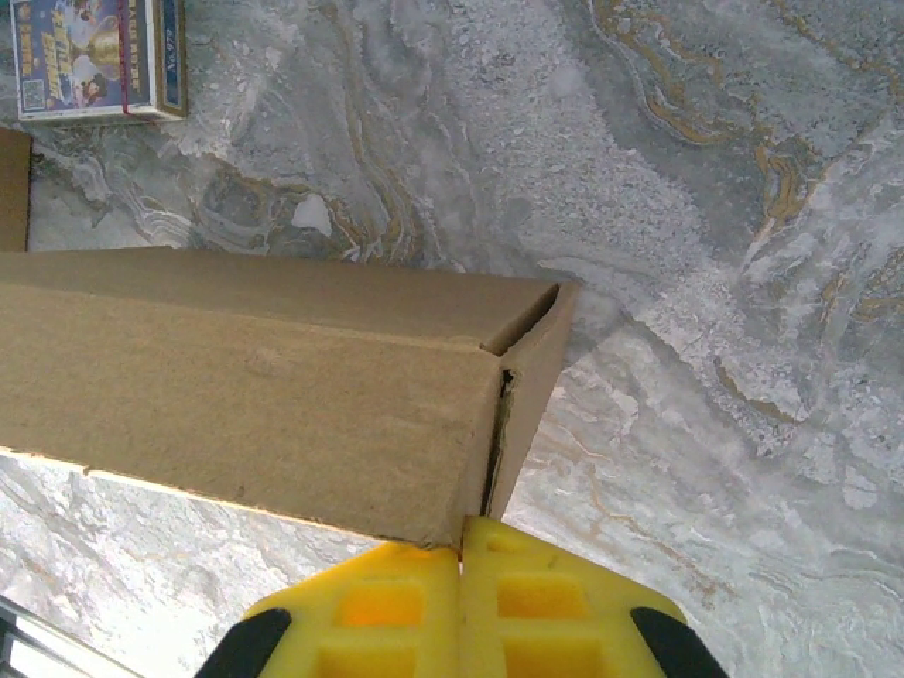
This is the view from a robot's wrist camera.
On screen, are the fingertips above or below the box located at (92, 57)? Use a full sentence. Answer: The fingertips appear below the box located at (92, 57) in the frame.
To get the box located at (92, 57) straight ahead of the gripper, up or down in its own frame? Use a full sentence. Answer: For pointing at the box located at (92, 57), the required vertical shift in gripper coordinates is up.
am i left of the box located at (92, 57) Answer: no
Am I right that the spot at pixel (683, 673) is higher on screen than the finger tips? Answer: No.
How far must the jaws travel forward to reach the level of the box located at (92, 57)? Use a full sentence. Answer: The along-axis distance from the fingertips to the box located at (92, 57) works out to 22.7 cm.
